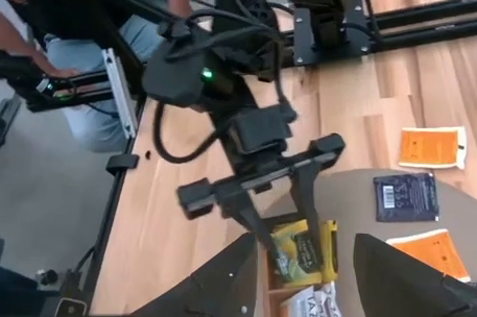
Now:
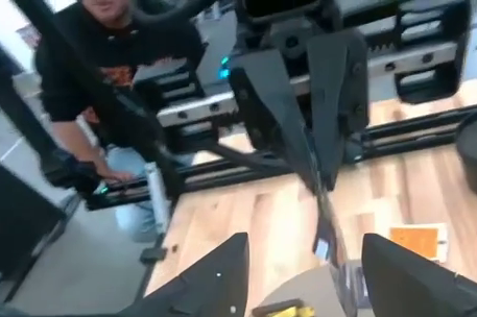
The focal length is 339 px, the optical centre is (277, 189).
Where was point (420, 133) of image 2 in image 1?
[437, 23]
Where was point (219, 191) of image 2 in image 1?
hidden
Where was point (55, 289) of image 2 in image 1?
[5, 204]
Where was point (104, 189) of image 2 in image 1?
[49, 86]
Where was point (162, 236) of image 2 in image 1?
[131, 141]
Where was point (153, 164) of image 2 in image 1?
[111, 51]
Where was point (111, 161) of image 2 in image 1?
[51, 56]
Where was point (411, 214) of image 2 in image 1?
[425, 116]
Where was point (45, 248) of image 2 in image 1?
out of view
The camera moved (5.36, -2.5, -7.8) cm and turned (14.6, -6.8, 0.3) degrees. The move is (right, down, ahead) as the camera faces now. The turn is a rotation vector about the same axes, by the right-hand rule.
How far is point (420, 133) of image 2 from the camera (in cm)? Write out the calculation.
Match in image 1: (437, 23)
Lens distortion: small
With the camera's turn undone = (437, 23) rotated by (-14.6, 6.8, -0.3) degrees = (472, 112)
Disparity in x = 472 − 420 = 52 px
Pixels from centre = 472 − 277 = 195 px
Depth = (focal length × move right − pixels from centre × move ahead) ÷ disparity = (339 × 5.36 − 195 × (-7.8)) ÷ 52 = (1817.04 − (-1521)) ÷ 52 = 3338.04 ÷ 52 = 64.2 cm
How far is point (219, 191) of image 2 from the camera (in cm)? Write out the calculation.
Match in image 1: hidden, so can't triangulate
Estimated depth ≈ 75.2 cm
